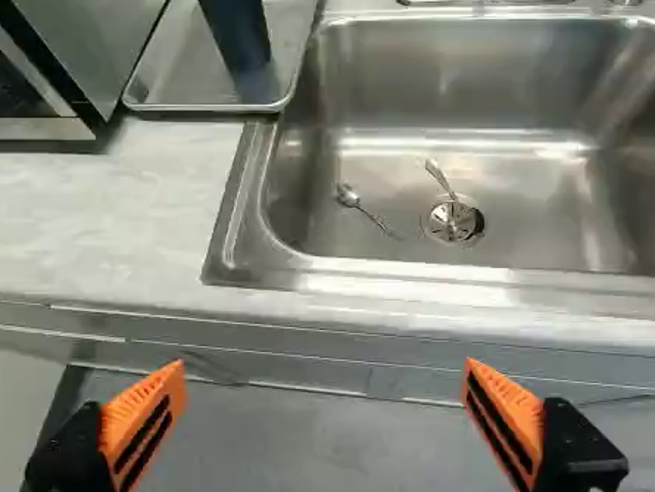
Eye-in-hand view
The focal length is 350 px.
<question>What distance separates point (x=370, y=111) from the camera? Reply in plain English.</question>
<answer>Point (x=370, y=111) has a depth from the camera of 27.1 inches.</answer>
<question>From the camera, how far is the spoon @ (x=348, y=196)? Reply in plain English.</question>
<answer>The estimated depth of the spoon @ (x=348, y=196) from the camera is 26.3 inches.</answer>
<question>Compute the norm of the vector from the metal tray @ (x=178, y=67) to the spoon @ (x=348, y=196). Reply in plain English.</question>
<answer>The spoon @ (x=348, y=196) lies at a distance from the metal tray @ (x=178, y=67) of about 13.2 inches.</answer>
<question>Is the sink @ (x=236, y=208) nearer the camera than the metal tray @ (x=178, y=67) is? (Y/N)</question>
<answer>Y</answer>
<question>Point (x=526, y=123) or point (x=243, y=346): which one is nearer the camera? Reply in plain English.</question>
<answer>In the depth comparison of point (x=526, y=123) and point (x=243, y=346), the closer one is point (x=243, y=346).</answer>
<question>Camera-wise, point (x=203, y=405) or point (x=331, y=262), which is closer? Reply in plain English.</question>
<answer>Between point (x=203, y=405) and point (x=331, y=262), the one closer to the camera is point (x=331, y=262).</answer>
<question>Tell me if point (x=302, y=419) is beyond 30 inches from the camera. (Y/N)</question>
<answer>Y</answer>
